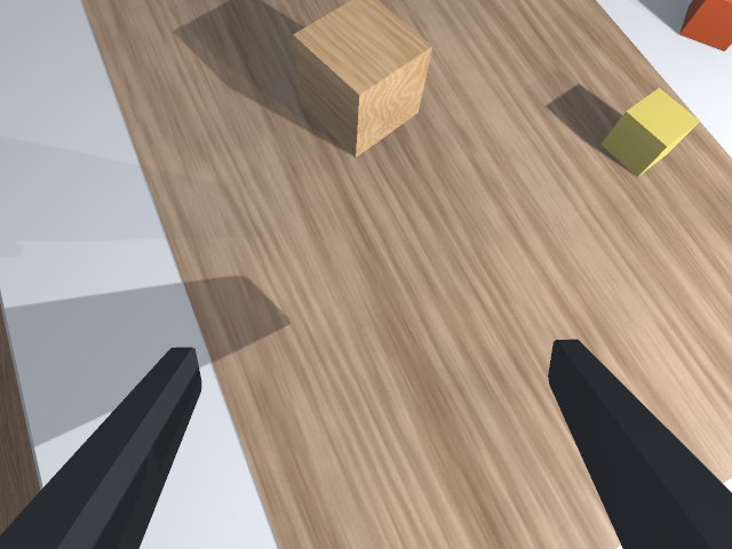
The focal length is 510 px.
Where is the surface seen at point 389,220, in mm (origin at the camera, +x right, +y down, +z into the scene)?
(11, -26, 243)

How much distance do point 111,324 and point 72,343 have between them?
1.7 centimetres

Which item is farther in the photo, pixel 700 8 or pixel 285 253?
pixel 700 8

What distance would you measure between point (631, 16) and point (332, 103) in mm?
204

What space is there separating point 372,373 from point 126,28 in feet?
0.764

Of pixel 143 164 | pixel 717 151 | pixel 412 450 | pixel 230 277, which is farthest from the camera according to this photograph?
pixel 717 151

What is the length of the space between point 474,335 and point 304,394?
0.077 metres

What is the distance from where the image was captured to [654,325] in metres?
0.229

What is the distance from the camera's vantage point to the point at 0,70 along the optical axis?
0.265 meters

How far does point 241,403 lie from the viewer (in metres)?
0.206

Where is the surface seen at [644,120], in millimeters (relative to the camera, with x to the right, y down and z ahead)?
(133, -73, 242)

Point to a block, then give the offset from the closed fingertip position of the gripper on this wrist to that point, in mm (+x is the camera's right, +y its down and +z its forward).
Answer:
[649, 132], offset (131, -94, 89)

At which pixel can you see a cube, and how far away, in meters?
(360, 72), 0.219 meters

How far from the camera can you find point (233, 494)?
0.194 metres

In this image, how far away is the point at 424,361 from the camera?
217 millimetres

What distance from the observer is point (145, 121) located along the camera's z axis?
0.257 meters

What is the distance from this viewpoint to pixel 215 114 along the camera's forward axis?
261mm

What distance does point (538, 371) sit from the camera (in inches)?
8.59

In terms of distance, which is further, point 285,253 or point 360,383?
point 285,253
